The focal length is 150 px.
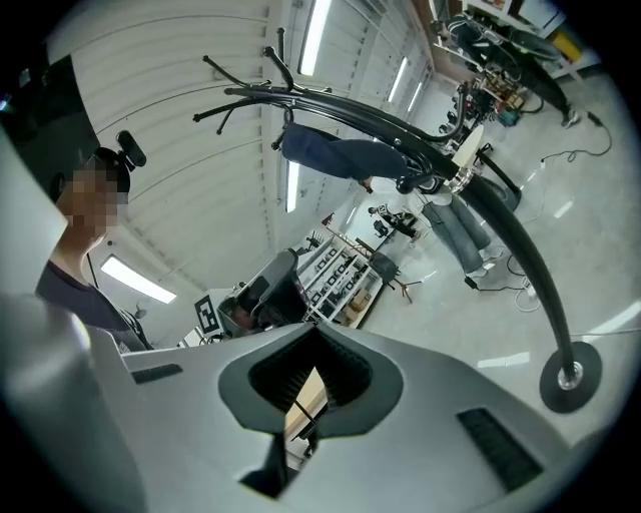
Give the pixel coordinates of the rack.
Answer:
[501,225]

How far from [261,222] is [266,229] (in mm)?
319

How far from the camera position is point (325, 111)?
0.244 meters

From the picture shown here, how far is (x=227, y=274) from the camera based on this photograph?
305.2cm

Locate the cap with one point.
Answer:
[330, 154]

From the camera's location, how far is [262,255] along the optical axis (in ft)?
12.524

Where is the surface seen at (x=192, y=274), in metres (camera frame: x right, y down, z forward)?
(-2.199, 0.384, 2.174)

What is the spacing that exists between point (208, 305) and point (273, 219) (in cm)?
300.8

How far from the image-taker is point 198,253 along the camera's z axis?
6.825 ft

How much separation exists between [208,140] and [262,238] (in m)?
2.355

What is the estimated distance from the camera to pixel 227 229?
2.343 m

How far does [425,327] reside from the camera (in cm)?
137.7

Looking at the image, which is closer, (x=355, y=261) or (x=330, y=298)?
(x=330, y=298)

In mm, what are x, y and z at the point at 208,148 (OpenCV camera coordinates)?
(-1229, -1157, 1266)

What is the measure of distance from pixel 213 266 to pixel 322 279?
94.72 inches

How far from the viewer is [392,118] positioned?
0.637 feet

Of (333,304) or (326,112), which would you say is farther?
(333,304)

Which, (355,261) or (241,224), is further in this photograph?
(355,261)

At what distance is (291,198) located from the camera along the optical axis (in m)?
2.601
